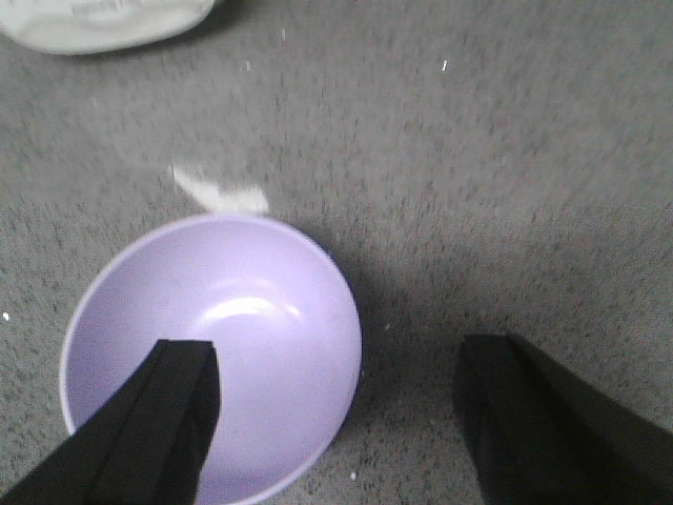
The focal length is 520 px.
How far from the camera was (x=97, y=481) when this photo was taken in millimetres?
71

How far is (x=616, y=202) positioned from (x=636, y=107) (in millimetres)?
74

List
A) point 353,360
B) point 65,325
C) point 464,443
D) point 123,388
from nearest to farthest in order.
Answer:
point 123,388 → point 353,360 → point 464,443 → point 65,325

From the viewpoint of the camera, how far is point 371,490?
10.28 inches

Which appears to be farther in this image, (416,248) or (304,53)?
(304,53)

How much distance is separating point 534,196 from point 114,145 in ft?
0.927

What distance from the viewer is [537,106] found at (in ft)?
1.146

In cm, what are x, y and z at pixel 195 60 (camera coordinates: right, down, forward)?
(-10.8, -13.1, 39.1)

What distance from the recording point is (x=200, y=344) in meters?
0.106

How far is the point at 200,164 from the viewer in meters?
0.350

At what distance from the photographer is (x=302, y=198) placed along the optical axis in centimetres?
33.4

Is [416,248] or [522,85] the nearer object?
[416,248]

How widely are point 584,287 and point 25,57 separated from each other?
0.434 m

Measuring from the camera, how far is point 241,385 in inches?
10.53

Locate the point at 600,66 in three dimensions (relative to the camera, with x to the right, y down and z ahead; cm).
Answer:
(17.8, -11.6, 35.9)

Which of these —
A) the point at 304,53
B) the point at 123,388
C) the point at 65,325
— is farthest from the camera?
the point at 304,53

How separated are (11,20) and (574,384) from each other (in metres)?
0.398

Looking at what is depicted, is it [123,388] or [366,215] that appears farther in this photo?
[366,215]

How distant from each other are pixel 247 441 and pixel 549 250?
0.198 metres

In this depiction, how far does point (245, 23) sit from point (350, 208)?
0.602 feet

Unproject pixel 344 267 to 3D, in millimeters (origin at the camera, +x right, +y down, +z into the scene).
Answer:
(3, 19, 312)

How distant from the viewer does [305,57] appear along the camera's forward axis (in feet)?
1.261

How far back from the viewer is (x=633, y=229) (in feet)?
1.015
